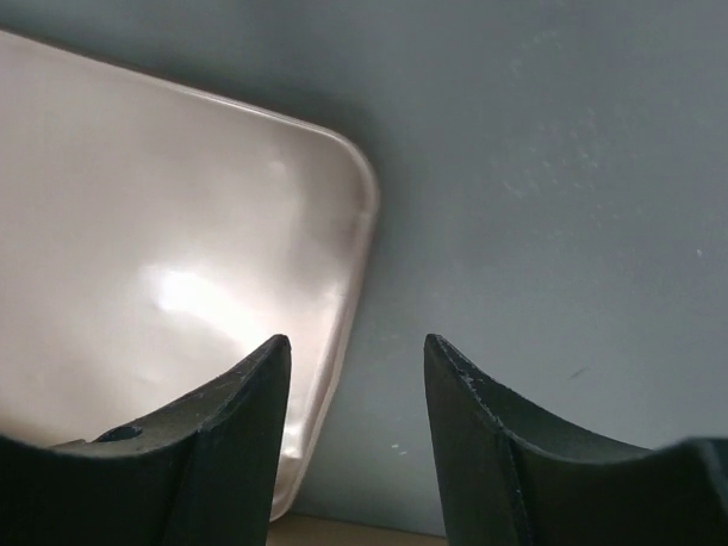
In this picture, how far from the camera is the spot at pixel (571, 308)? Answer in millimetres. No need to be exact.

175 millimetres.

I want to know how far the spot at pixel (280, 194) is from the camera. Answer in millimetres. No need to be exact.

167 millimetres.

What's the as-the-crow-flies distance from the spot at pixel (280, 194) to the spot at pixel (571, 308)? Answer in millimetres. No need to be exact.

116 millimetres.

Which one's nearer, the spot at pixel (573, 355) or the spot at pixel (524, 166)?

The spot at pixel (524, 166).

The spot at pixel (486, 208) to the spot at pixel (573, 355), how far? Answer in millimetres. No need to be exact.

71 millimetres.

